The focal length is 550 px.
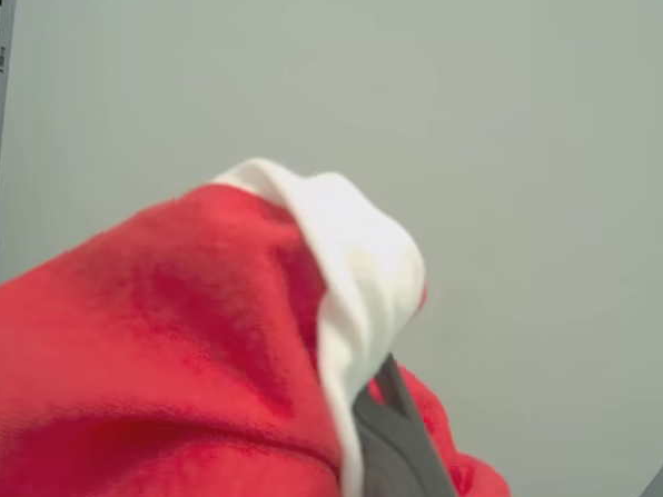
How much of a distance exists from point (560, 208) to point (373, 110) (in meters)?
0.222

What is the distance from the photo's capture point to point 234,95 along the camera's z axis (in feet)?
2.164

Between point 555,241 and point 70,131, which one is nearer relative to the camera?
point 555,241

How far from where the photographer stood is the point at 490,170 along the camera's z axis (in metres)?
0.584

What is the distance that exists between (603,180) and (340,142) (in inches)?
10.86

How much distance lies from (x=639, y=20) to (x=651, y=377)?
0.353m

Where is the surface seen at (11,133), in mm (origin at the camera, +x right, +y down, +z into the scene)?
(-466, -167, 787)

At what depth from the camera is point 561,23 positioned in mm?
535

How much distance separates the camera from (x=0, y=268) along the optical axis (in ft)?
2.774

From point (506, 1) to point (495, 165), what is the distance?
15.6 cm

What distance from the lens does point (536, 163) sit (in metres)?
0.568

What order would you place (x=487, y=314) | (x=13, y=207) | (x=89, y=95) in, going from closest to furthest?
(x=487, y=314)
(x=89, y=95)
(x=13, y=207)

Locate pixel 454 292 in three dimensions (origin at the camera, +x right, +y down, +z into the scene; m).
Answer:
(0.140, 0.051, 0.622)

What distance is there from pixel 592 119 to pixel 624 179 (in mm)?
67

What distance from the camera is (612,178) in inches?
21.60

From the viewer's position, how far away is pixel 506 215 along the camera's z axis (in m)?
0.587

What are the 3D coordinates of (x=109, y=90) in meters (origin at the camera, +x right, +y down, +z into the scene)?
(-0.290, -0.206, 0.716)

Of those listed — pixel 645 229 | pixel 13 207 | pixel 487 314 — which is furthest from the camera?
pixel 13 207

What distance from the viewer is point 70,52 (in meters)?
0.722

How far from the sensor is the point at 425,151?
602 mm

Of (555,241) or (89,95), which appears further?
(89,95)

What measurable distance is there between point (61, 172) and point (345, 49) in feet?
1.462

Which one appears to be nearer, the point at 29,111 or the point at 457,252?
the point at 457,252
